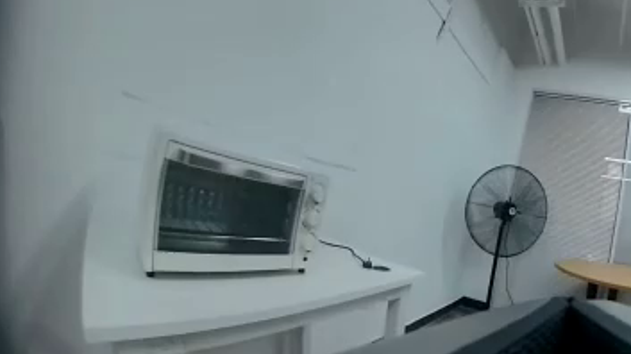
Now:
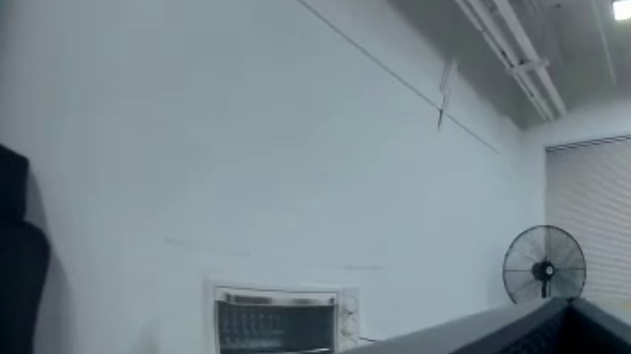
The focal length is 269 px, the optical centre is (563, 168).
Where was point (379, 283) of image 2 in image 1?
[343, 185]
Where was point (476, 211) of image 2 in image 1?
[453, 136]
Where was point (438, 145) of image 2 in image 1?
[433, 57]
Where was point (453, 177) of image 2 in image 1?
[439, 94]
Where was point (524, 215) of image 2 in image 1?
[498, 151]
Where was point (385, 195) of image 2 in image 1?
[368, 93]
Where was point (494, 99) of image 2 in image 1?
[497, 27]
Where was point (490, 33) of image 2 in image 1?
out of view
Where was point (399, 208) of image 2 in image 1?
[379, 110]
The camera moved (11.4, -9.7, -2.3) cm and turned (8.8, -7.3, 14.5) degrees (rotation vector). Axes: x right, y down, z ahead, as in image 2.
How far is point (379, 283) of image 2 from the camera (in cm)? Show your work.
Match in image 1: (343, 185)
Lens distortion: too large to triangulate
Estimated depth ≈ 115.0 cm
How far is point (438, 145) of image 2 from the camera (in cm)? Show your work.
Match in image 1: (433, 57)
Lens distortion: too large to triangulate
Estimated depth ≈ 175.2 cm
